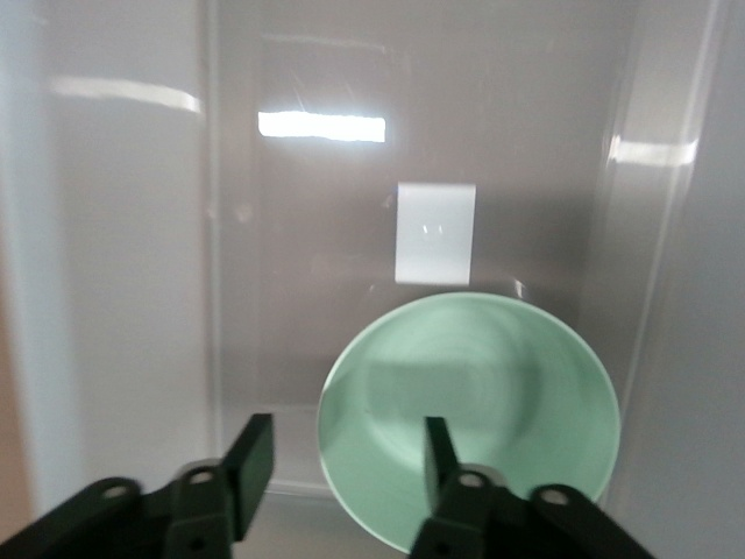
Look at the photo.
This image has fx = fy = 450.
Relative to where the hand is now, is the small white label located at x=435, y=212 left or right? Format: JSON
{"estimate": "right"}
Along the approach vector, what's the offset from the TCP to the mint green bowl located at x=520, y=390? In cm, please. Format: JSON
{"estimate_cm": 5.8}
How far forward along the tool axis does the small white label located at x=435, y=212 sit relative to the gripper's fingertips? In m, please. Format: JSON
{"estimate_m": 0.053}
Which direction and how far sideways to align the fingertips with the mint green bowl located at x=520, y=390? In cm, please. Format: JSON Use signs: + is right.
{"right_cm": 8.2}
